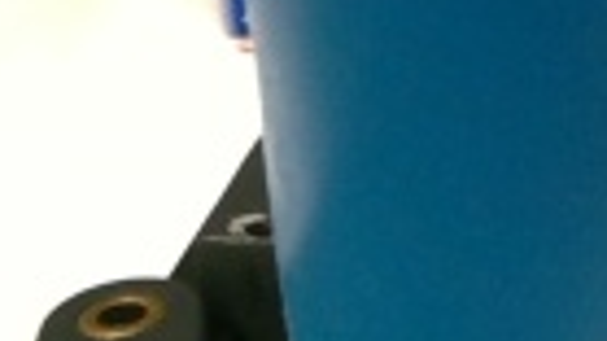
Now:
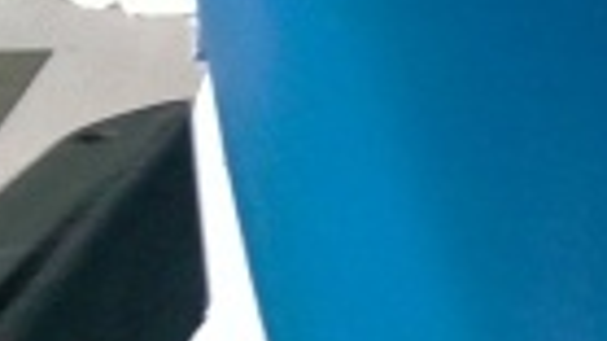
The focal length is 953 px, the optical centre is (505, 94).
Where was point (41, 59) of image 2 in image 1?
out of view
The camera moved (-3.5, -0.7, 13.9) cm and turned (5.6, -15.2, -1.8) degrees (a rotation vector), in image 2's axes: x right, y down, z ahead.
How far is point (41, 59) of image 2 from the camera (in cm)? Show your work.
In image 1: out of view, so can't triangulate
Depth by eye: about 167.7 cm
